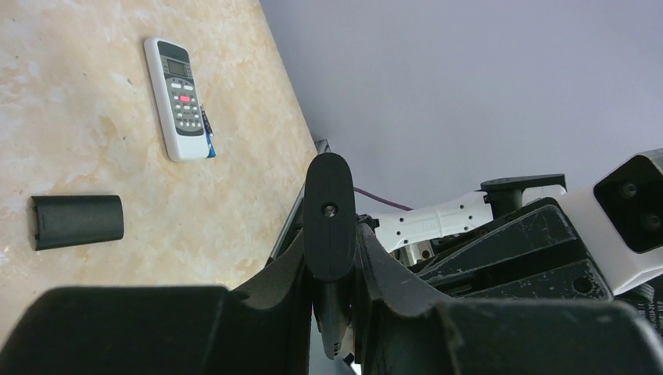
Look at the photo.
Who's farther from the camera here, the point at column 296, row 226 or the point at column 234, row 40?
the point at column 296, row 226
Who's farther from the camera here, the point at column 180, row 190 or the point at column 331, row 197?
the point at column 180, row 190
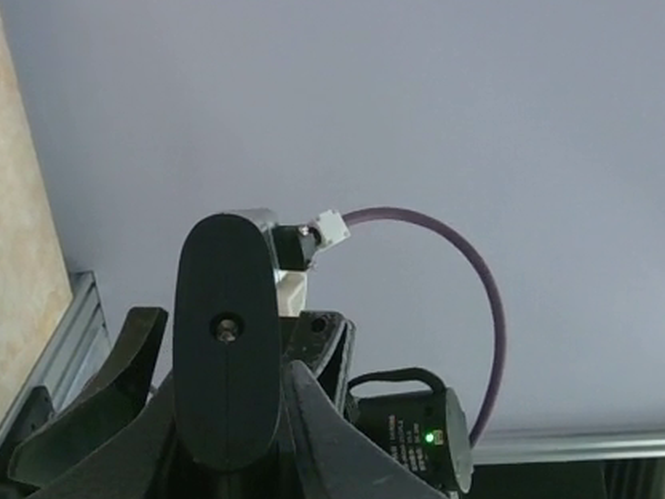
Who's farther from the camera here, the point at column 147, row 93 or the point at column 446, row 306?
the point at column 446, row 306
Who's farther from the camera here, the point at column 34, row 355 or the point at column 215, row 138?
the point at column 215, row 138
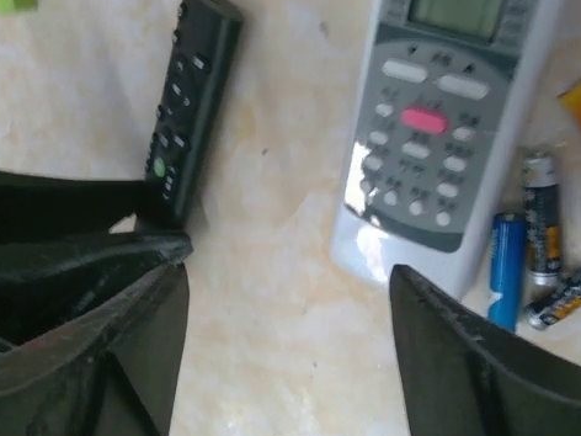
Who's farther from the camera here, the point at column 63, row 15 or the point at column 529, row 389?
the point at column 63, row 15
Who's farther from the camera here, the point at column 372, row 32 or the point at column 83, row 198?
the point at column 83, row 198
